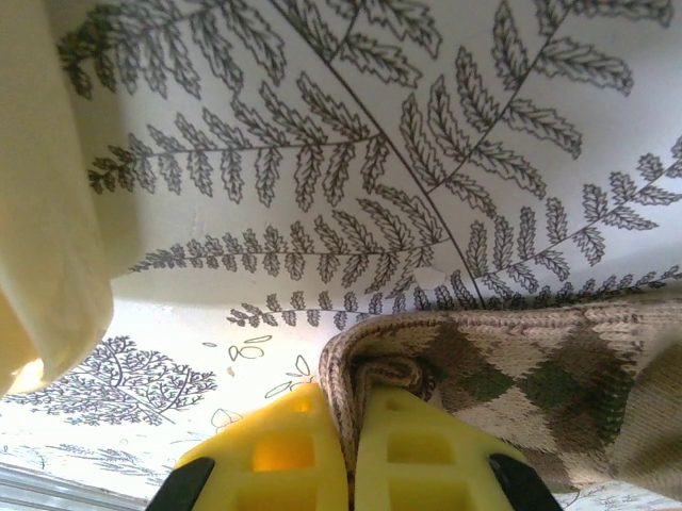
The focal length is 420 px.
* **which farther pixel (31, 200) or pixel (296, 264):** pixel (296, 264)
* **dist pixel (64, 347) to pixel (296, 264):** 3.8 centimeters
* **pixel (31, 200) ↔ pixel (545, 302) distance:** 8.9 centimeters
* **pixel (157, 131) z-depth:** 5.5 centimeters
